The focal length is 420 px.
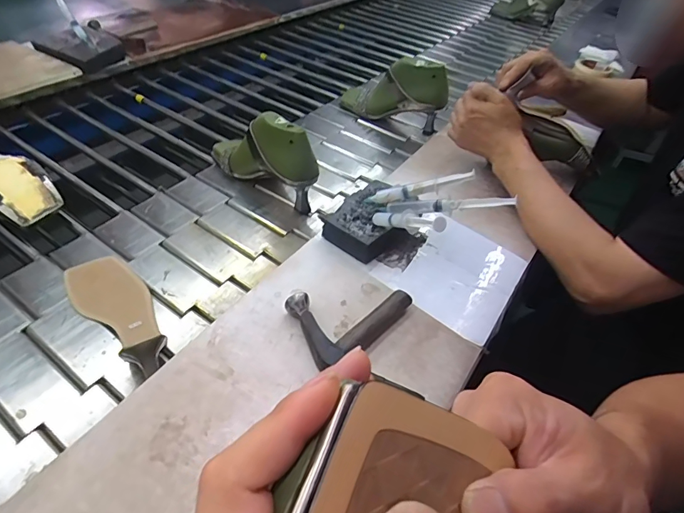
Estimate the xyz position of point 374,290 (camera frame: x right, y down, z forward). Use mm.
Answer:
(39, 41, 509)

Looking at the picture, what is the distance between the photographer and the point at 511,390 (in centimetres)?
20.7

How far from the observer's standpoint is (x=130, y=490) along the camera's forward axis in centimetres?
33.8

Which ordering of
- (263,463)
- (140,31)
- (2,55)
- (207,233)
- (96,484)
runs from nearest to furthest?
(263,463) → (96,484) → (207,233) → (2,55) → (140,31)

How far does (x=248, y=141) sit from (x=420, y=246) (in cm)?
32.2

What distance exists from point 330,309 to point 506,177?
344 mm

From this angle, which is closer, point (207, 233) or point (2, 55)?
point (207, 233)

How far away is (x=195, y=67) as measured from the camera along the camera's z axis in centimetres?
106.5

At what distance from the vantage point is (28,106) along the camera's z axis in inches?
33.30

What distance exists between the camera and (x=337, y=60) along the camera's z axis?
46.94 inches

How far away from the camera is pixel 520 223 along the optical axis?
23.80 inches

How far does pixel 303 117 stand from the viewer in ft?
3.041

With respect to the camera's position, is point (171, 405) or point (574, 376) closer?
point (171, 405)

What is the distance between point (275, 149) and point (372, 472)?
0.539 m

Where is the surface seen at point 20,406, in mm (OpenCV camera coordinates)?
(-326, 152, 428)

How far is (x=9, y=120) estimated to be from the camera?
81.8 cm

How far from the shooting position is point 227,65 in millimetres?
1094

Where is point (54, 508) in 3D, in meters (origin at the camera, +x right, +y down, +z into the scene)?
(-0.220, 0.194, 0.324)

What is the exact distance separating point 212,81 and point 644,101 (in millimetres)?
898

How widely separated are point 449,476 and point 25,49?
119.1 centimetres

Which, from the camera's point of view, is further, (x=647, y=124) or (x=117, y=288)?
(x=647, y=124)

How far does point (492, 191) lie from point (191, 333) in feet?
1.633

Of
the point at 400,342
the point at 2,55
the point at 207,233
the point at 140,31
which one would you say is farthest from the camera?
the point at 140,31
